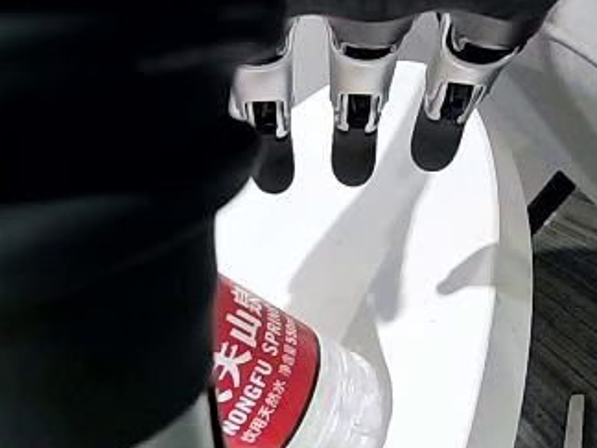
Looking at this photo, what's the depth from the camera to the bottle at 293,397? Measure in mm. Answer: 194mm
